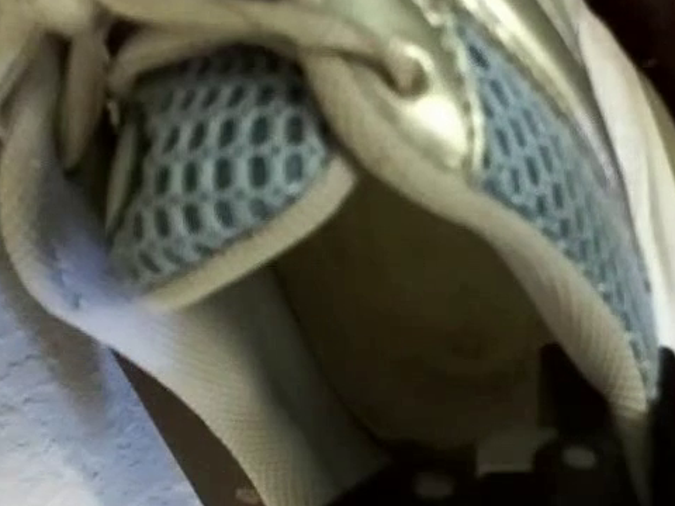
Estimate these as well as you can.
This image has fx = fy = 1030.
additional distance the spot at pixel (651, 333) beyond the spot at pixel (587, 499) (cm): 3.5
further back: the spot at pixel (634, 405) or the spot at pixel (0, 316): spot at pixel (0, 316)
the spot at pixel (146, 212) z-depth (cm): 11.5
